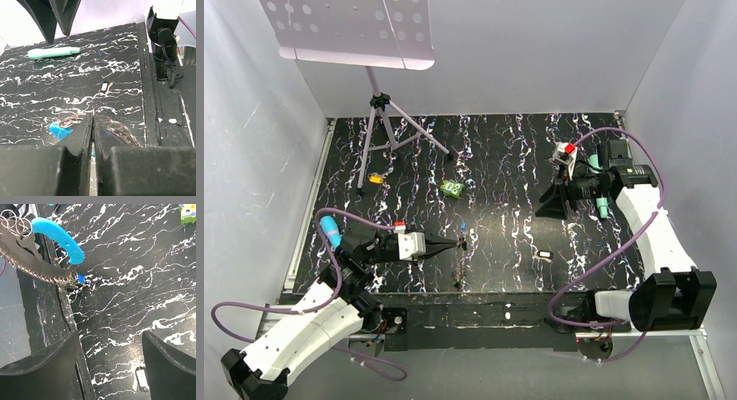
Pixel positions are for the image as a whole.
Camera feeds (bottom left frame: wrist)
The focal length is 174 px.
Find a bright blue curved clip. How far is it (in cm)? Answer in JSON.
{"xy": [59, 240], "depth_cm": 27.9}
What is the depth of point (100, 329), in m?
0.396
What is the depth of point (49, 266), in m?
0.325
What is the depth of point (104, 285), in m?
0.415
